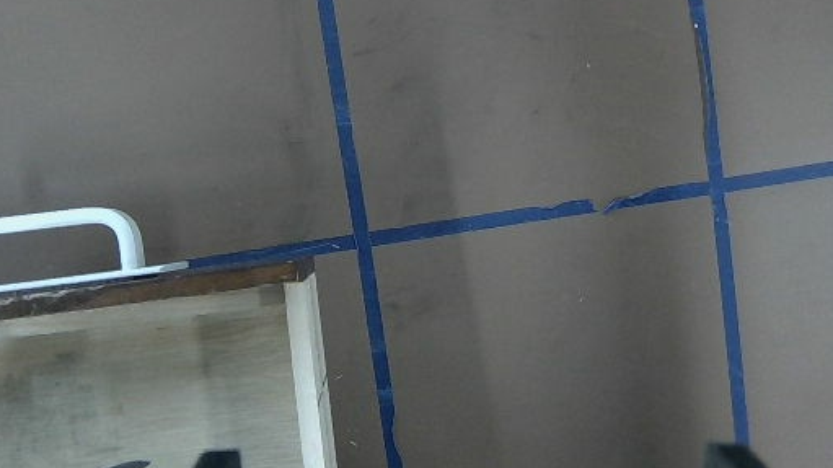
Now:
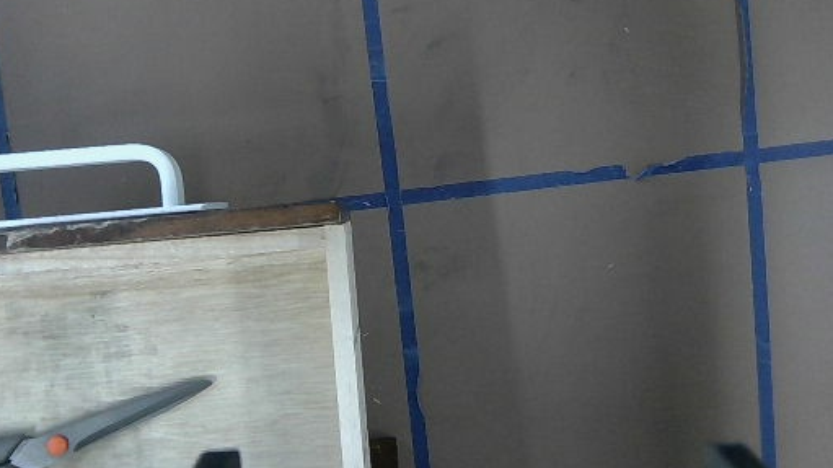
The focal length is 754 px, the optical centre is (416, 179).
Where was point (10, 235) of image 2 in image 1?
out of view
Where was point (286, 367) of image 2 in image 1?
[253, 423]
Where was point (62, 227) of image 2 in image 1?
[18, 297]
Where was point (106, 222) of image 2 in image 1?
[63, 290]
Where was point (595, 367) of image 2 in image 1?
[570, 401]
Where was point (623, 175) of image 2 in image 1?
[590, 209]
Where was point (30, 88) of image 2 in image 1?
out of view
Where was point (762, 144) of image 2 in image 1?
[726, 173]
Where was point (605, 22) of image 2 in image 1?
[566, 58]
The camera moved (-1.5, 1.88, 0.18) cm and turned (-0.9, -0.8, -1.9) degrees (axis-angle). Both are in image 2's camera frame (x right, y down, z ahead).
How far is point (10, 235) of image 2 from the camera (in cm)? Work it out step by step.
Same point in image 1: out of view, so can't triangulate
Depth by eye ≈ 32.3 cm
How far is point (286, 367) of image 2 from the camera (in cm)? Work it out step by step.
Same point in image 1: (253, 423)
Lens distortion: small
Corrected for the turn = (253, 423) rotated by (0.9, 0.8, 1.9) degrees = (257, 404)
Shift in y = 404 − 367 = 37 px
Pixels from centre = 404 − 179 = 225 px
Depth = (focal length × move down − pixels from centre × move ahead) ÷ shift = (754 × 1.88 − 225 × 0.18) ÷ 37 = (1417.52 − 40.5) ÷ 37 = 1377.02 ÷ 37 = 37.2 cm
